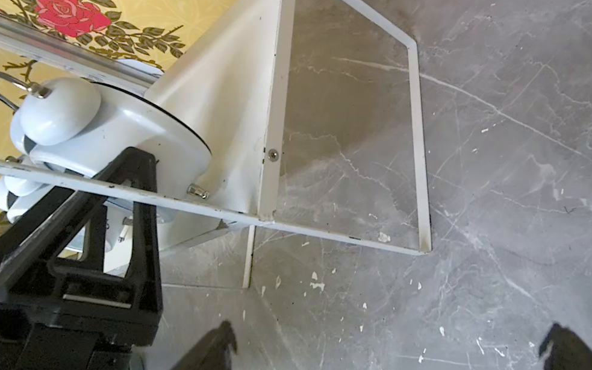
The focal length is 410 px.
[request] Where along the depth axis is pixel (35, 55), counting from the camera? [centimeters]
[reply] 88.1 centimeters
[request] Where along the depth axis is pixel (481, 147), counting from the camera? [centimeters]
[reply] 31.4 centimeters
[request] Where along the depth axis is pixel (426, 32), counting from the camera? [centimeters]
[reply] 39.3 centimeters
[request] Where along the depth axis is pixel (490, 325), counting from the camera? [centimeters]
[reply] 28.3 centimeters
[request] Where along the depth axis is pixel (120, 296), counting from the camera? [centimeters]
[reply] 21.9 centimeters
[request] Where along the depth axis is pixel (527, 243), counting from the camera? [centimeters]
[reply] 27.1 centimeters
